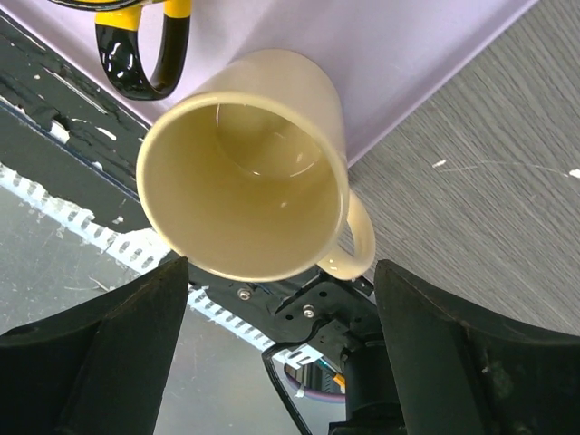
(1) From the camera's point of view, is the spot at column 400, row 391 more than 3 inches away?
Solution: yes
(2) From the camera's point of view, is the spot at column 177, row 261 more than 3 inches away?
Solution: yes
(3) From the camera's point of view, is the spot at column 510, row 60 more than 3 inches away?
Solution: yes
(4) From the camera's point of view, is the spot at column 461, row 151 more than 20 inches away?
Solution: no
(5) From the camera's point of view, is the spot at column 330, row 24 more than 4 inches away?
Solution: yes
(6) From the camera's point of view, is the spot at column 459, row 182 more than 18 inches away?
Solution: no
